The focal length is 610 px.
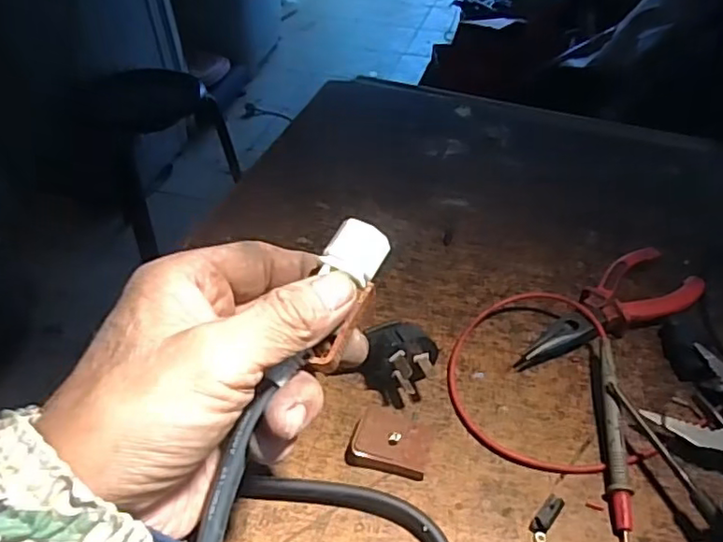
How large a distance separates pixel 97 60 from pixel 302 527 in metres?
1.652

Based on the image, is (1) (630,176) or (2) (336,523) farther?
(1) (630,176)

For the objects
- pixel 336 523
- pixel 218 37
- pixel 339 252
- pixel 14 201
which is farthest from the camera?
pixel 218 37

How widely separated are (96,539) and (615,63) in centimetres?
168.6

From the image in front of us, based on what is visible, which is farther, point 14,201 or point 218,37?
point 218,37

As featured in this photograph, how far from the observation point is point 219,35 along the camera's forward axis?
7.179 ft

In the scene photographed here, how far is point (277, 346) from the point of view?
0.689 ft

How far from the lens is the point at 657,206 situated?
1.549ft

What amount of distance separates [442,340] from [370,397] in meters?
0.061

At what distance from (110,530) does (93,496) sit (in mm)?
13

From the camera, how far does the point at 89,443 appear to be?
7.18 inches

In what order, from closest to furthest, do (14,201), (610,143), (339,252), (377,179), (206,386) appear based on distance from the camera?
1. (206,386)
2. (339,252)
3. (377,179)
4. (610,143)
5. (14,201)

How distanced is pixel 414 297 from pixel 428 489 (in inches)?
5.31

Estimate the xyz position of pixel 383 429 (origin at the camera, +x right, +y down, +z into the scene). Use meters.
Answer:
(0.012, 0.084, 0.318)

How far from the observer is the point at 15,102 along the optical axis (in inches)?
59.58

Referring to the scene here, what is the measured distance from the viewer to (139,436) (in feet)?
0.599

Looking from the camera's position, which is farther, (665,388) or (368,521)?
(665,388)

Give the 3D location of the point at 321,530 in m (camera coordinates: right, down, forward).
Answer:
(-0.019, 0.125, 0.291)

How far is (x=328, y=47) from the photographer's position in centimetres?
268.9

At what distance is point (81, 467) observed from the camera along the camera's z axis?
0.592 ft

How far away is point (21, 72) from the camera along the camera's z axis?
4.951 ft

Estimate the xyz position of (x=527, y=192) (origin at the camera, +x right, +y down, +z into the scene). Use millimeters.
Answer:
(138, -65, 498)

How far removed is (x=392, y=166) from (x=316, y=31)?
2.494 m
